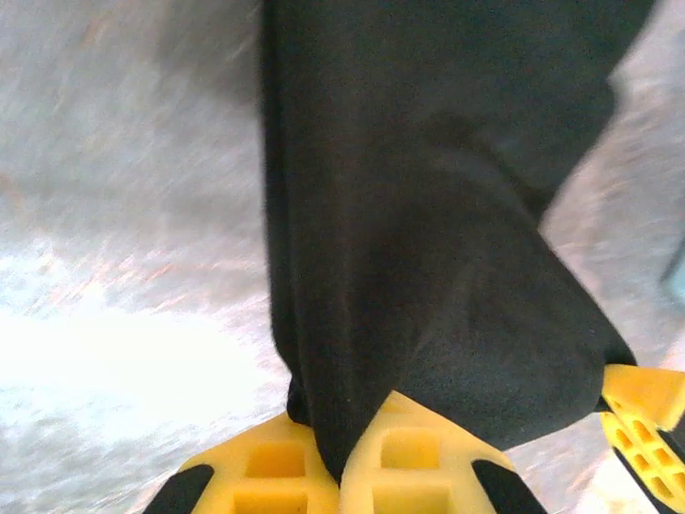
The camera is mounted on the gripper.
Input: How far off is the point at (354,122) from whoever took this picture?
1: 10cm 2: 19cm 3: 3cm 4: 5cm
Output: 2
Input: Which sits in front relative to the camera, the point at (550,186) or the black t-shirt at pixel (428,214)?
1: the black t-shirt at pixel (428,214) 2: the point at (550,186)
Output: 1
Input: Which is the more faraway one, the point at (39,36) or the point at (447,32)?
1: the point at (39,36) 2: the point at (447,32)
Output: 2
Input: What's the depth of the point at (307,102) in this frame?
1: 17cm 2: 9cm 3: 5cm 4: 31cm
Output: 1
Input: What depth does the camera see the point at (155,383) at?
1: 19cm 2: 26cm
Output: 1
